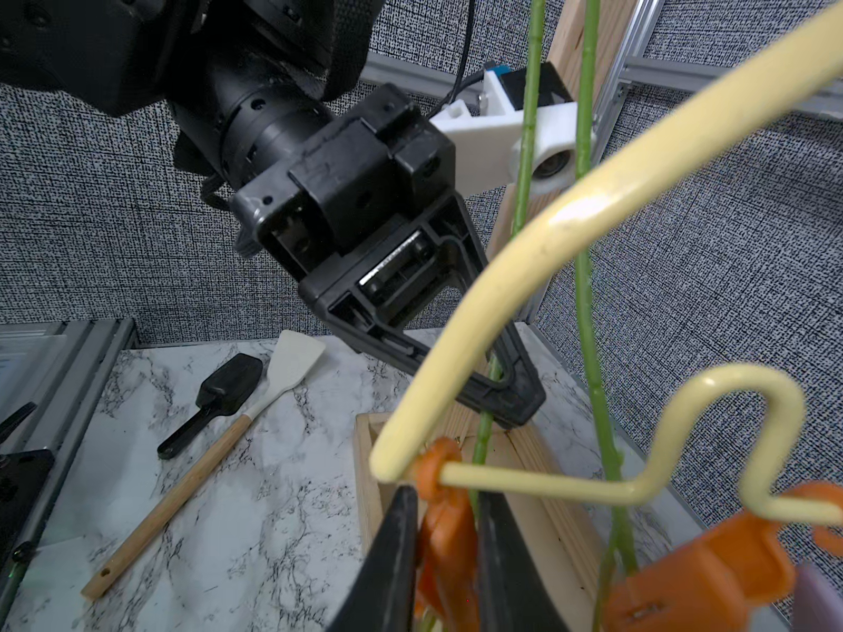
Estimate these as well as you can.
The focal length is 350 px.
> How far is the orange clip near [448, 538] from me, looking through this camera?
81 millimeters
